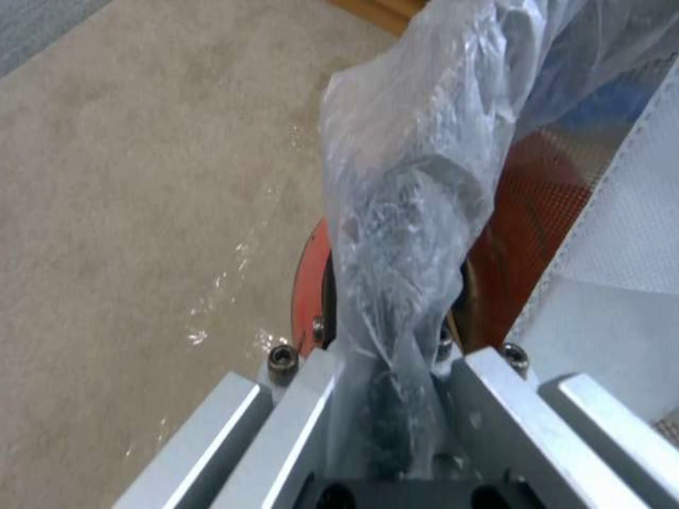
<question>Which one is closer up, the spot at pixel (268, 191) or the spot at pixel (323, 68)?</question>
<answer>spot at pixel (268, 191)</answer>
<question>Which one is closer up, the spot at pixel (89, 358) or the spot at pixel (216, 264)?</question>
<answer>spot at pixel (89, 358)</answer>
<question>Which one is closer up, the spot at pixel (37, 358) or the spot at pixel (600, 299)?</question>
<answer>spot at pixel (600, 299)</answer>
<question>camera to the spot at pixel (177, 107) distance pls
I need it in inches. Number only.</question>
<answer>27.5</answer>
